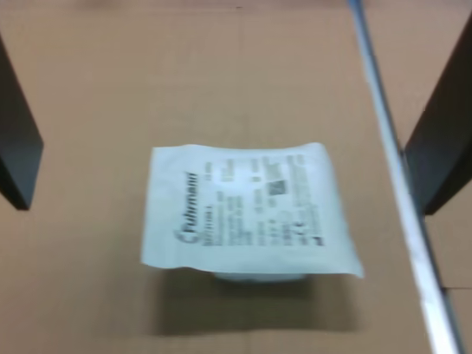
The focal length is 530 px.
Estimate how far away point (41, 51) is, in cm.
35.3
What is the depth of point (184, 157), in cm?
25.5
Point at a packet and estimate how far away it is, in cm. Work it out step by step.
Pixel: (248, 213)
Opposite edges: (145, 214), (342, 210)
Size in pixels = √((342 - 145)² + (214 - 210)²) = 197 px
Actual size ≈ 8.6 cm
Distance = focal length · actual size / size in pixels = 530 · 8.6 / 197 = 23.1 cm
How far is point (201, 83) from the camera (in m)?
0.326
